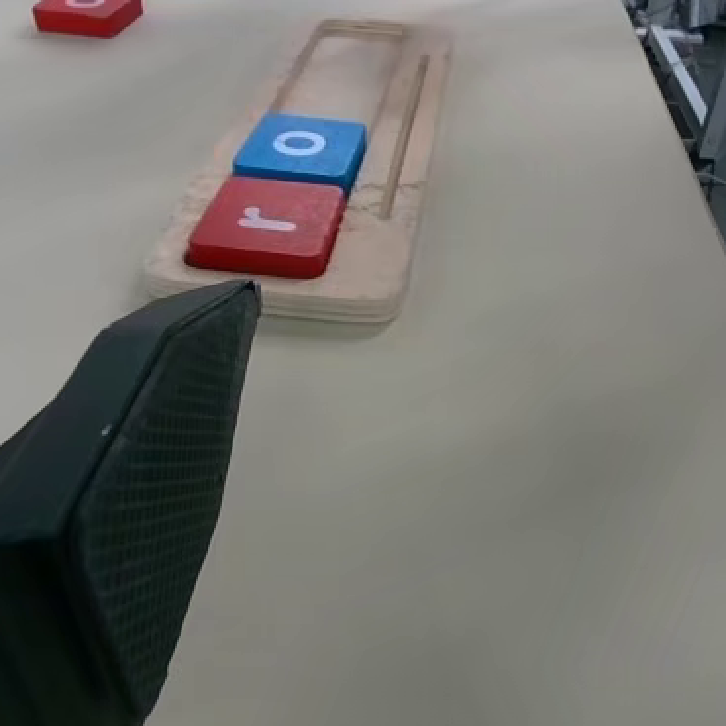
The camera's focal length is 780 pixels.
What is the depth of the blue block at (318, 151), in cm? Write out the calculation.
True size ≈ 3.1 cm
Edge pixels: (247, 141), (362, 158)
Size in the image = sqrt((362 - 247)^2 + (158 - 141)^2) = 116 px
Distance from the camera = focal length * true size / size in the image = 780 * 3.1 / 116 = 20.8 cm
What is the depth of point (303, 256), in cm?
16.7
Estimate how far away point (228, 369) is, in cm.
9.2
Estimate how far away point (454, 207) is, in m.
0.207
